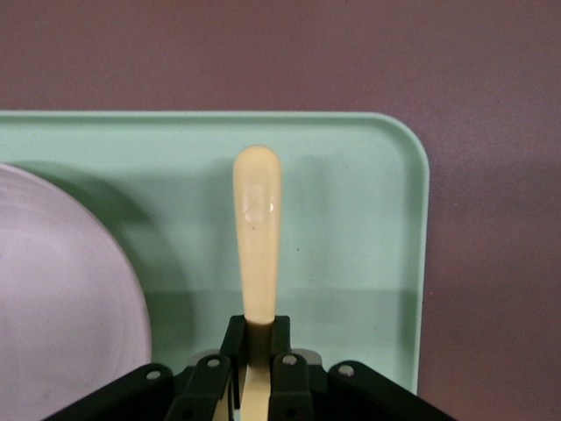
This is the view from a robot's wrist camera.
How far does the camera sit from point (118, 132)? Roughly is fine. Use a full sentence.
Point (118, 132) has a depth from the camera of 0.19 meters.
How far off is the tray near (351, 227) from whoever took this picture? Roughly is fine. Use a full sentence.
The tray near (351, 227) appears at a camera distance of 0.20 meters.
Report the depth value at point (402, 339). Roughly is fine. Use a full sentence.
The scene depth at point (402, 339) is 0.20 meters.
